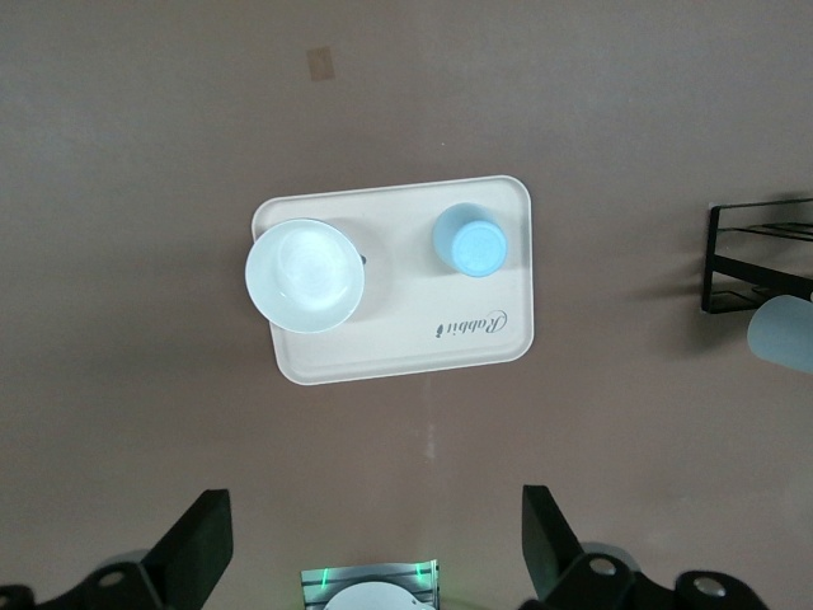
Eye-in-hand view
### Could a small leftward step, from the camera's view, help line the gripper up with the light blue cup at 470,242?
no

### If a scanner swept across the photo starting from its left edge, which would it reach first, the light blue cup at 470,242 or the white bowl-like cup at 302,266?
the white bowl-like cup

